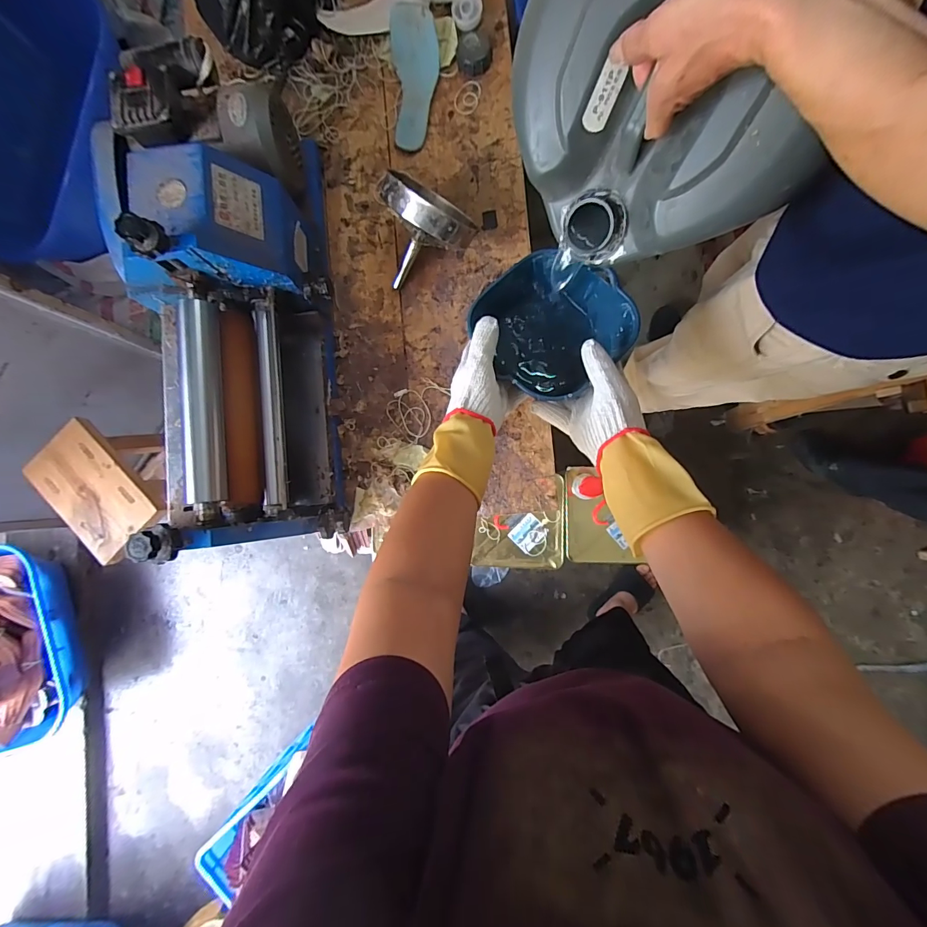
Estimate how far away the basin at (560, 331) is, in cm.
54.2
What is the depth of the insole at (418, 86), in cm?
69.7
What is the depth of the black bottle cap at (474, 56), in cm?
69.9
